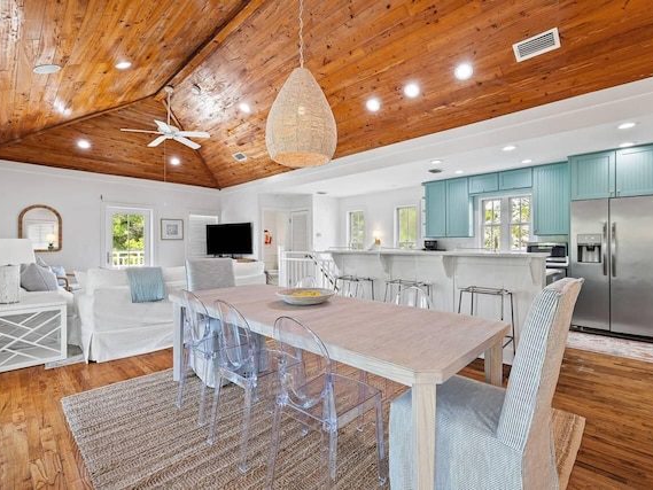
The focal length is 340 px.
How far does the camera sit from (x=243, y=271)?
15.6 ft

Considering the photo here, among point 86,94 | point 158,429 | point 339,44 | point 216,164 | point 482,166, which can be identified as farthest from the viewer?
point 216,164

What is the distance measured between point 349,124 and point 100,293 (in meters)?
3.57

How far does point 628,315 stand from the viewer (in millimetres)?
4034

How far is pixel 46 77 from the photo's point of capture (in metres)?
3.39

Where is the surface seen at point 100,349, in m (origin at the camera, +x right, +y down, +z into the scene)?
(-2.32, 1.07, 3.58)

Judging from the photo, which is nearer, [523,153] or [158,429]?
[158,429]

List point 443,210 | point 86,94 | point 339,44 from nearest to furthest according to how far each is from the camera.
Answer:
point 339,44, point 86,94, point 443,210

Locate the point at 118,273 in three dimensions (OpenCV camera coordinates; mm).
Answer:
(-2248, 312, 3777)

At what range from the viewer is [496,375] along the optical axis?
6.00ft

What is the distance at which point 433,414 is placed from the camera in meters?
1.23

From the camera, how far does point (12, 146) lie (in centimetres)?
559

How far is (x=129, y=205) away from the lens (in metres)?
7.06

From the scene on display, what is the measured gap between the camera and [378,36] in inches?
130

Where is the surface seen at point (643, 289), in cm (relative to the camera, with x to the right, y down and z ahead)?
(380, 54, 394)

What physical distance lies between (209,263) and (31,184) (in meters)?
4.81

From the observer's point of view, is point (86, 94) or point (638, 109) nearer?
point (638, 109)

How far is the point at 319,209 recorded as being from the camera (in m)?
7.95

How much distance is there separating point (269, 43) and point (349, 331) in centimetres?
356

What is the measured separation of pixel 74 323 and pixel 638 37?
5.99 metres

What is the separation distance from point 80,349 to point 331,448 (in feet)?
12.0

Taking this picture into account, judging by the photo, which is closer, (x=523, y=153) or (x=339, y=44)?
(x=339, y=44)

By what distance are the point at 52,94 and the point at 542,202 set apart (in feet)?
21.1
